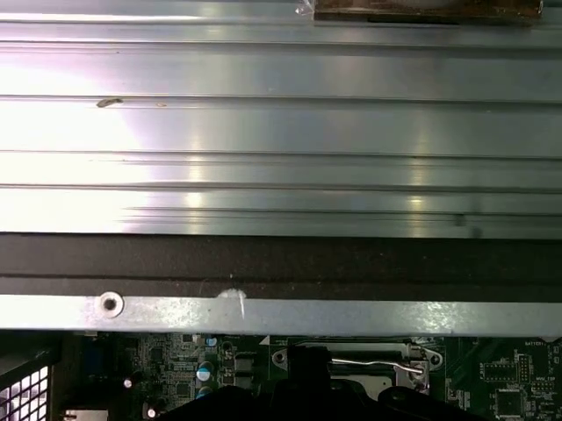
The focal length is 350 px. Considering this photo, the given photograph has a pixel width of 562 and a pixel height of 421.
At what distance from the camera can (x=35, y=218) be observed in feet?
0.851

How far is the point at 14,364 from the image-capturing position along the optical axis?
135 mm

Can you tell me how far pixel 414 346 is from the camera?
8.18 inches

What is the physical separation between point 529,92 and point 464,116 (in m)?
0.049

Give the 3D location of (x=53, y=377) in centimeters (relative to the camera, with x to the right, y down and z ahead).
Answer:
(-11.6, 8.3, 17.4)

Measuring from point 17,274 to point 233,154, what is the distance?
0.202 metres

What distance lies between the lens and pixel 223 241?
65mm

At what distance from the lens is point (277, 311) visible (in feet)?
0.214

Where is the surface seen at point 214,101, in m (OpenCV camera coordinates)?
(-0.048, -0.082, 0.250)

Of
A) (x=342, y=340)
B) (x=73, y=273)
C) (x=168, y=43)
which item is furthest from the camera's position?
(x=168, y=43)

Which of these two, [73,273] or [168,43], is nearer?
[73,273]

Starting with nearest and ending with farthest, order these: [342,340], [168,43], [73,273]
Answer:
[73,273] < [342,340] < [168,43]

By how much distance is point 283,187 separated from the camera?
0.860 ft

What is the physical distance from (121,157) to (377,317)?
9.60 inches

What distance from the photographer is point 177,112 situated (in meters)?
0.252

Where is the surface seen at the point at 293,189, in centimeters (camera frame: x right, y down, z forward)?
(1.0, -2.0, 26.2)

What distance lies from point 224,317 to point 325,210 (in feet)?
0.665

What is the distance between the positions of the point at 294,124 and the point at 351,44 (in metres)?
0.070

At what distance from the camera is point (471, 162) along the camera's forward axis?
255mm

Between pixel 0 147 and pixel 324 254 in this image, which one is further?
pixel 0 147

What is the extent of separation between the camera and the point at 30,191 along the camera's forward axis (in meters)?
0.258

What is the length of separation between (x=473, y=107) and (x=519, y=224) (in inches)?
3.66

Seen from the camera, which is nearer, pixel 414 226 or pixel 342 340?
pixel 342 340
